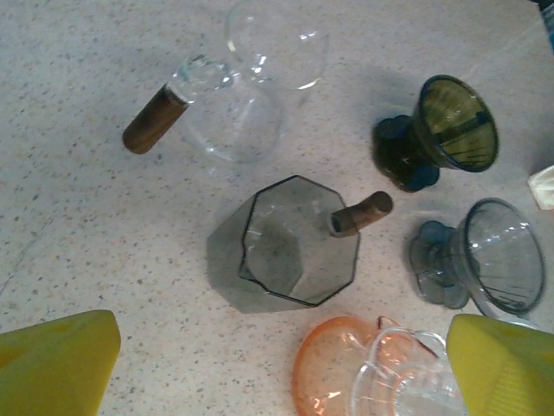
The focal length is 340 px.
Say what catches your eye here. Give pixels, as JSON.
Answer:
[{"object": "smoky glass server", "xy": [290, 247]}]

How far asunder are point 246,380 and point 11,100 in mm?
283

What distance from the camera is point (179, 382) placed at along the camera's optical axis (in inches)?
9.72

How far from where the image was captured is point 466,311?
1.223 ft

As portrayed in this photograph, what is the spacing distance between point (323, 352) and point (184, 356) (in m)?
0.119

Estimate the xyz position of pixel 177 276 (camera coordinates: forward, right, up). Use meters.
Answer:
(0.267, -0.079, -0.054)

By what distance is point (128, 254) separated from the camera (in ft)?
0.845

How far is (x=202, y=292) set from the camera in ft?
0.889

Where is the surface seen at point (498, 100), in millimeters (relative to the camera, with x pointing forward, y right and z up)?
(517, 343, 165)

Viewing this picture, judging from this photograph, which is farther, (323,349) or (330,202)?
(323,349)

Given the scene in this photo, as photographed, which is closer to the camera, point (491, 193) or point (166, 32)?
point (166, 32)

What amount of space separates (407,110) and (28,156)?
0.405 meters

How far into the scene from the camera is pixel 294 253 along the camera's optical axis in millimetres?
312

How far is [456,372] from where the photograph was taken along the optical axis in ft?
0.293

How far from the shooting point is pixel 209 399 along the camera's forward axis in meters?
0.251

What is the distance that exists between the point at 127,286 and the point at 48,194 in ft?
0.295

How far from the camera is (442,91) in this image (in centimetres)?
35.1

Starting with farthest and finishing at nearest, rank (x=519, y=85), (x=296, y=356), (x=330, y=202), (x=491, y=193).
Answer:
(x=519, y=85) > (x=491, y=193) > (x=296, y=356) > (x=330, y=202)
